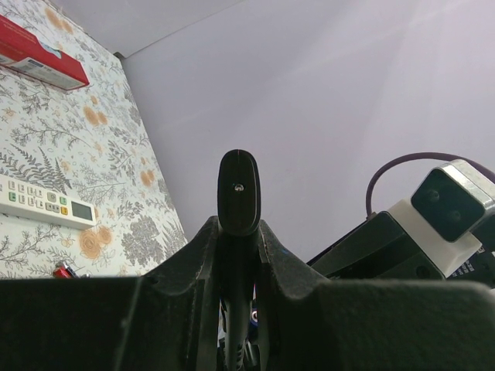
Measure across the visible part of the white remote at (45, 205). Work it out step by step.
Real span ≈ 3.8 cm
Opposite edges: (41, 220), (51, 190)
Span in the image = √((51 - 41)² + (220 - 190)²) = 32 px
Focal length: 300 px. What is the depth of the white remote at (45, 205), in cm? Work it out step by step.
Distance = focal length × real span / span in the image = 300 × 3.8 / 32 = 35.6 cm
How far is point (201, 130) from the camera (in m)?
0.845
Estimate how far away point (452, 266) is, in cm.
20.1
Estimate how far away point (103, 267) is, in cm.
44.1
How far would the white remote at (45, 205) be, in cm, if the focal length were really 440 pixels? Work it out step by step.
Distance = focal length × real span / span in the image = 440 × 3.8 / 32 = 52.2 cm
